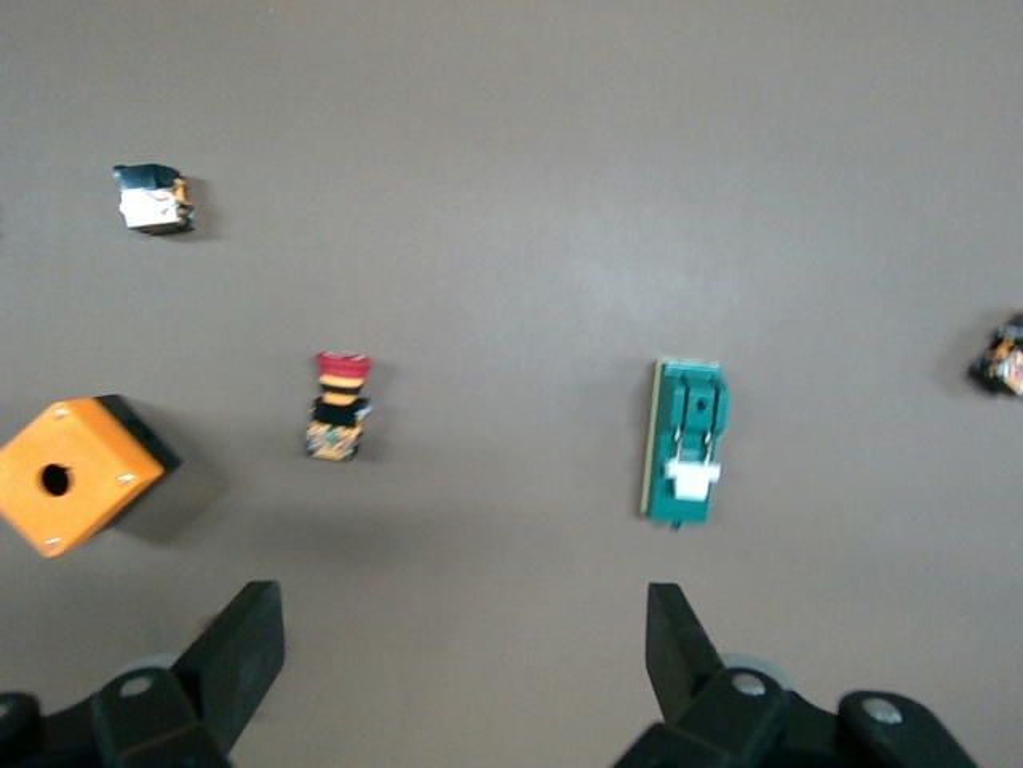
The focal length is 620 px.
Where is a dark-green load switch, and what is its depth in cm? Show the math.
Location: (691, 391)
Edges: (676, 527), (695, 360)
Apparent span = √((695 - 676)² + (527 - 360)²) = 168 px
Physical span ≈ 12.5 cm
Depth = focal length · physical span / apparent span = 620 · 12.5 / 168 = 46.1 cm
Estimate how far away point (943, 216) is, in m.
0.478
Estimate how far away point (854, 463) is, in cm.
49.0
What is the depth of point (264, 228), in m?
0.448
